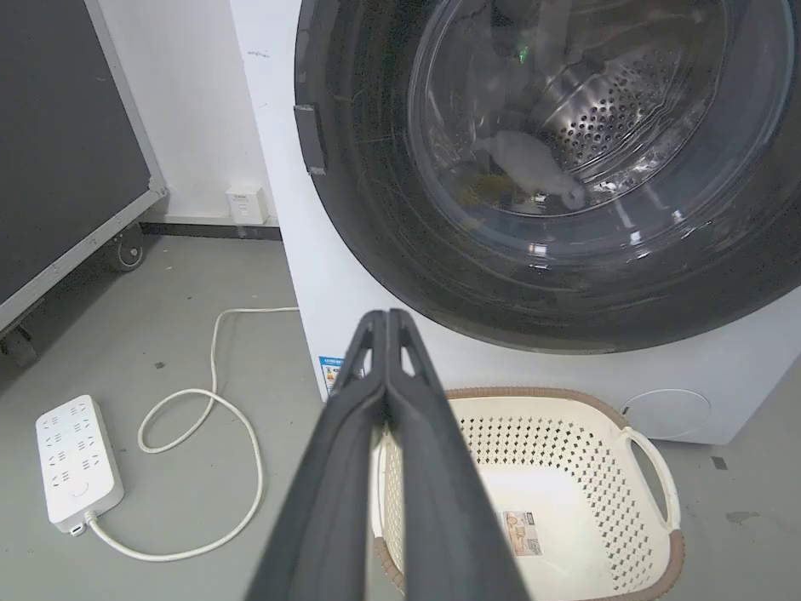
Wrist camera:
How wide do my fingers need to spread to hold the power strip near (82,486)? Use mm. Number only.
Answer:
113
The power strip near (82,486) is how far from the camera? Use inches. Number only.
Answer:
24.1
